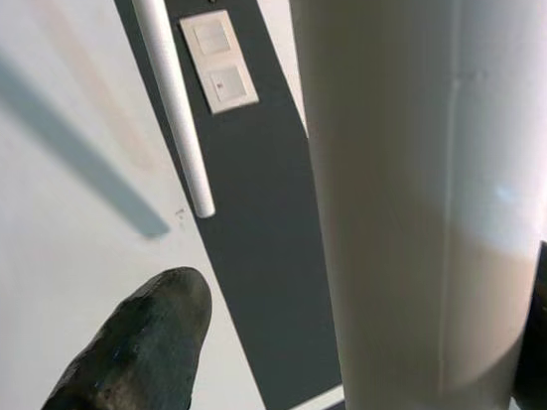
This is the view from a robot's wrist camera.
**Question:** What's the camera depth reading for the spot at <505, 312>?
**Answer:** 6.3 cm.

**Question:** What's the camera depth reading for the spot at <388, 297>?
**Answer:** 6.6 cm.

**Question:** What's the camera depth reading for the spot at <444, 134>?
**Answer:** 5.3 cm.

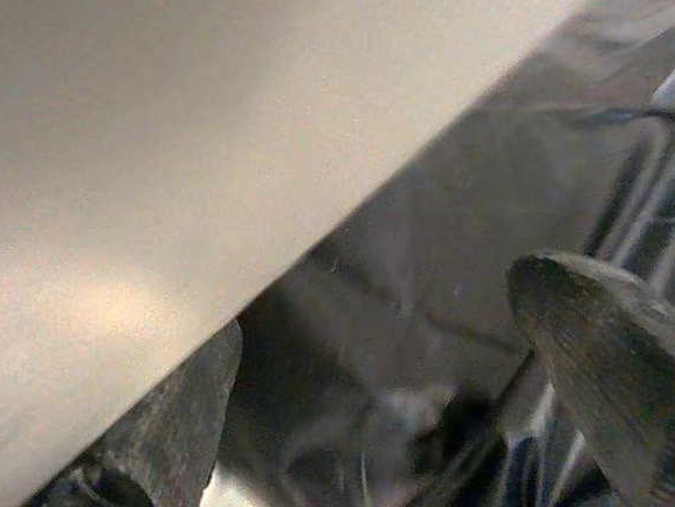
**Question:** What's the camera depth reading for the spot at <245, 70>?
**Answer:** 6.5 cm.

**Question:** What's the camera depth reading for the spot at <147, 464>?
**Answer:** 5.9 cm.

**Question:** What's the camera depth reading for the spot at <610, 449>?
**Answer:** 7.1 cm.

